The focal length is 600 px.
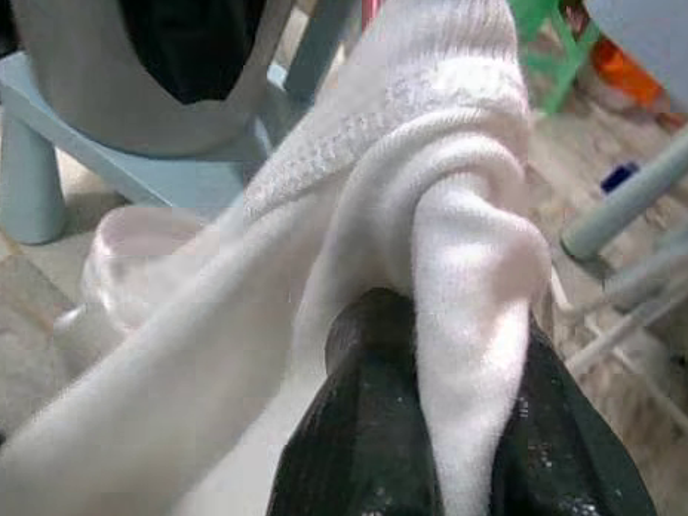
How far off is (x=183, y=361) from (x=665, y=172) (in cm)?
116.9

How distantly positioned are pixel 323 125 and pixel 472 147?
33mm

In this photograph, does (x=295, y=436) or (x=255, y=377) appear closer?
(x=295, y=436)

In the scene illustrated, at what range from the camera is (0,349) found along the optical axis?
0.823m

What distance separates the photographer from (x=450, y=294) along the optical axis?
2.48 inches

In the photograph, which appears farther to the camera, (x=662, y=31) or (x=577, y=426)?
(x=662, y=31)

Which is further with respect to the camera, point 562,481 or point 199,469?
point 199,469

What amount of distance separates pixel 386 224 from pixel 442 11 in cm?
2.9

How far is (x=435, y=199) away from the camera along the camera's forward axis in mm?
66

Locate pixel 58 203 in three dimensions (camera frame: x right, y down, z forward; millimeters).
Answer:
(-417, -79, 906)

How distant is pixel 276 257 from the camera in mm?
98

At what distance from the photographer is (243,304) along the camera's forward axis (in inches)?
4.06

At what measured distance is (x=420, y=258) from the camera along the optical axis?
6.7cm

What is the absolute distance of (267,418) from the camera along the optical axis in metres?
0.109

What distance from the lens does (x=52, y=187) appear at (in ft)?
2.865

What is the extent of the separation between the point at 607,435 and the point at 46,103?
0.726 meters

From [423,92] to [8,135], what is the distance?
2.674ft

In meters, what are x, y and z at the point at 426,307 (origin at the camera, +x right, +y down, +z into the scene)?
(0.009, 0.005, 0.064)

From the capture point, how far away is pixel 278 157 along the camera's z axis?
0.103m

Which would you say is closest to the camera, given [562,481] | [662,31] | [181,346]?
[562,481]

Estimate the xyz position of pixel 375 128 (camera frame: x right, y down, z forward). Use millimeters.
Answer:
(4, -17, 78)

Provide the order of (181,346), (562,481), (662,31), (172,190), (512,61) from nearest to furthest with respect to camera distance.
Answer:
(562,481)
(512,61)
(181,346)
(662,31)
(172,190)
